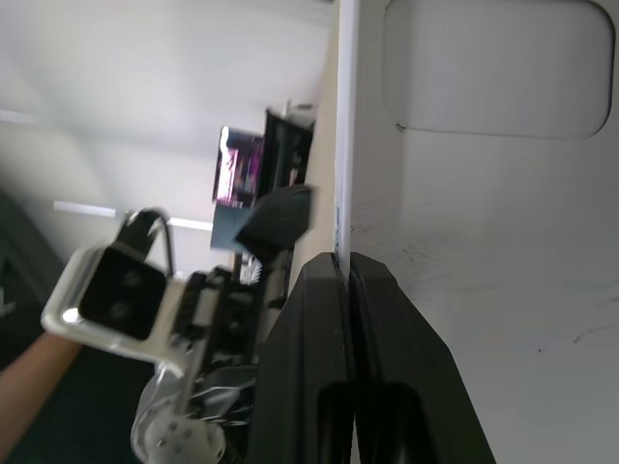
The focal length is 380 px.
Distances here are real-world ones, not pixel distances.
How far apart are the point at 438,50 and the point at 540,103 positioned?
0.037 metres

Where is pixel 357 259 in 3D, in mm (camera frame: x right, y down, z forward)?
(12, 6, 84)

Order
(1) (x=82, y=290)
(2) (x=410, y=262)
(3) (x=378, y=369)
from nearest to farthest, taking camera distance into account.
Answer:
(3) (x=378, y=369), (2) (x=410, y=262), (1) (x=82, y=290)

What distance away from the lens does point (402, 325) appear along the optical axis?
6.7 centimetres

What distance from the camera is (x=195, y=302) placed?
0.195 metres

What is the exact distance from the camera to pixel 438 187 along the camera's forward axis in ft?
0.379

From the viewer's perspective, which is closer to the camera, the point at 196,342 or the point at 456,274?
the point at 456,274

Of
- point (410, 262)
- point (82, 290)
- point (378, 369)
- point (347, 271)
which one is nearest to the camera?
point (378, 369)

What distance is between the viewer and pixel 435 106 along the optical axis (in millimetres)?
117

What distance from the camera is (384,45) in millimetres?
115

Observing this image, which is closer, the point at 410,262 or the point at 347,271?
the point at 347,271

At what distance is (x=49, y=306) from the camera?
0.553 feet

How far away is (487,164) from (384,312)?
74 mm

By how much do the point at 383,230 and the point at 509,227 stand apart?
40mm

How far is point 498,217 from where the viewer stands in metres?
0.116

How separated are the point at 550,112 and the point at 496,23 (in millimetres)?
33

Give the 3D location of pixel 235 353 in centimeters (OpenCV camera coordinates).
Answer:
(-3.5, 6.1, 19.2)

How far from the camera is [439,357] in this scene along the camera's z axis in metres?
0.064

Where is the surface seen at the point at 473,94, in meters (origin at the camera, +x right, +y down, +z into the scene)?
(0.053, -0.043, 0.119)

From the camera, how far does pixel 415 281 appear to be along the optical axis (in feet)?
0.371

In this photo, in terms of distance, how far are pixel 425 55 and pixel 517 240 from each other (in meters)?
0.064

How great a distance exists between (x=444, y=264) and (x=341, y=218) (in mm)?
45
